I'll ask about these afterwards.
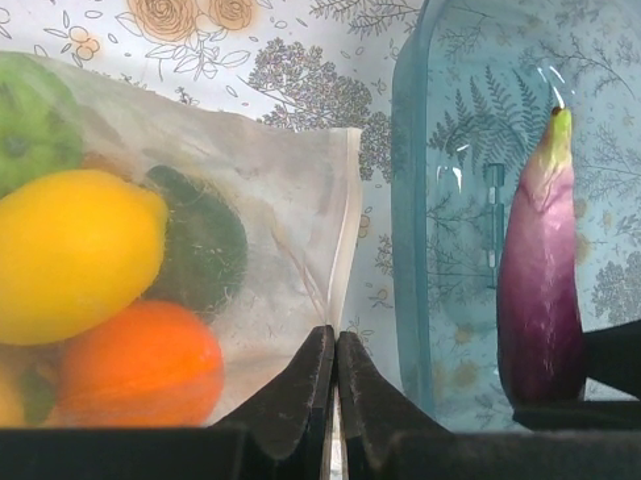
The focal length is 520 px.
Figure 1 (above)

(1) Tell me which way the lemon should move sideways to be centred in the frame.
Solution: right
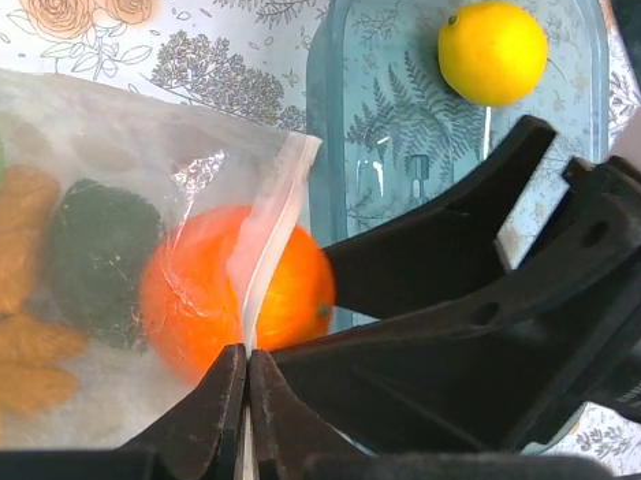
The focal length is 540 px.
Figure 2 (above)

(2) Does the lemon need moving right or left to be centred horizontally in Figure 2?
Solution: left
